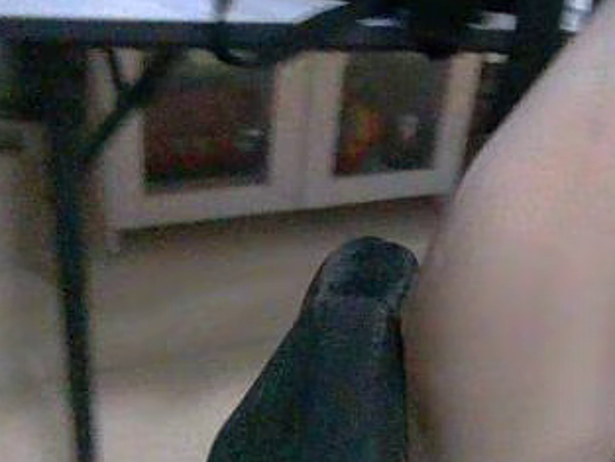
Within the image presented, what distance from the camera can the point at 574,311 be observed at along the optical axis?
0.182ft

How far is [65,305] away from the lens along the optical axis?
72.6cm

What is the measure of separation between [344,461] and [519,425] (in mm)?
15

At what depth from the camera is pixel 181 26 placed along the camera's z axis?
55.0 cm

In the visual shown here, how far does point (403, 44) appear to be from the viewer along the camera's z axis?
597mm

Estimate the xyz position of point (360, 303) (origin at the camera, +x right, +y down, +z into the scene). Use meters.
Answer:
(0.005, 0.007, 0.072)

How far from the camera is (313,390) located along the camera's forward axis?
0.061m

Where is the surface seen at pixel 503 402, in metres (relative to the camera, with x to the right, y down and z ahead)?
(0.015, 0.013, 0.060)

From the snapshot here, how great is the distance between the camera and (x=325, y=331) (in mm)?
68

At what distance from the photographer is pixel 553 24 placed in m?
0.499

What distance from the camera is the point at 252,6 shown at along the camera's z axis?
59.0cm

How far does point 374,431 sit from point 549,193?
21mm

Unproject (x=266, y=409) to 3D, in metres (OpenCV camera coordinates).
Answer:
(-0.003, 0.014, 0.063)

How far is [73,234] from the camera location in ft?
2.278
